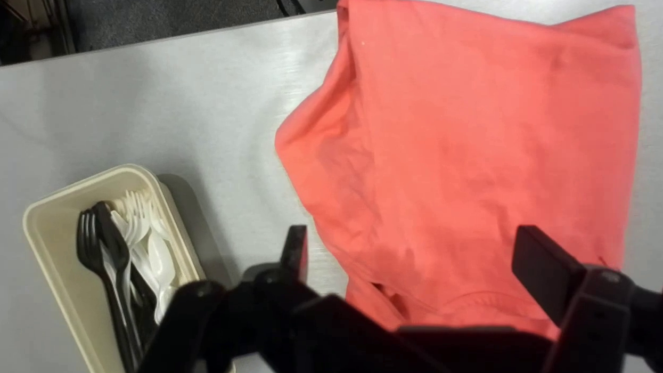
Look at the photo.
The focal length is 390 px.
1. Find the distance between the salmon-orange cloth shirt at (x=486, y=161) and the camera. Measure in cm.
Roughly 27.1 cm
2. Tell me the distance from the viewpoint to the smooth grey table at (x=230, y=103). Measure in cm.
Roughly 34.4 cm
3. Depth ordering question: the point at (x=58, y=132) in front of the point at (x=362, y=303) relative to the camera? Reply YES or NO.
NO
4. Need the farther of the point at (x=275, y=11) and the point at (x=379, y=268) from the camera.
The point at (x=275, y=11)
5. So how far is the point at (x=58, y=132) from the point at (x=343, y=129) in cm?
Roughly 29.3 cm
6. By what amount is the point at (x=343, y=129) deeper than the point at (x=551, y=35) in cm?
Roughly 5.0 cm
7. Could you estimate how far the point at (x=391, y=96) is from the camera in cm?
Roughly 27.2 cm
